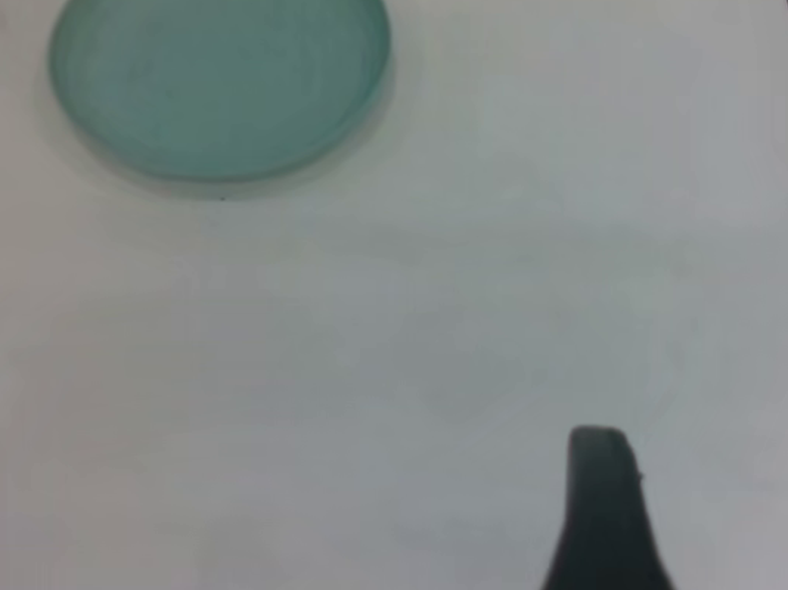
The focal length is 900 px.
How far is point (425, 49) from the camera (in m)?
0.577
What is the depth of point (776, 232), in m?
0.516
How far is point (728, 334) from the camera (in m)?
0.482
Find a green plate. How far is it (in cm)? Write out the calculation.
Location: (223, 53)
Endpoints: (50, 53), (388, 53)
Size in pixels = 388 - 50 = 338 px
Real size ≈ 20.3 cm
Depth = focal length * real size / size in pixels = 900 * 20.3 / 338 = 54.1 cm
